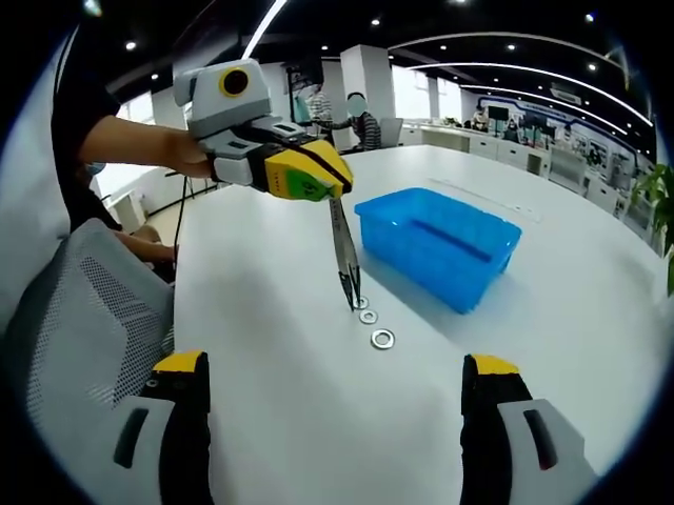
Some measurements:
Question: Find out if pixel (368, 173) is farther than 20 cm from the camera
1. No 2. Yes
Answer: 2

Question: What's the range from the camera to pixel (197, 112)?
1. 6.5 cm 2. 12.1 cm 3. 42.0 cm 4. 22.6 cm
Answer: 2

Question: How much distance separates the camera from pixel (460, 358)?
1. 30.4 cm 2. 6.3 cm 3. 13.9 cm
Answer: 3

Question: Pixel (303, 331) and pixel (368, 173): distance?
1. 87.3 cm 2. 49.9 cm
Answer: 2

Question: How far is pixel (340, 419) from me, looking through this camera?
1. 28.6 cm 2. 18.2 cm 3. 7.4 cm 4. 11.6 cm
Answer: 4

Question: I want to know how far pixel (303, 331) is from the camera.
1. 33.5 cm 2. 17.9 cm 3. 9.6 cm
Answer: 2

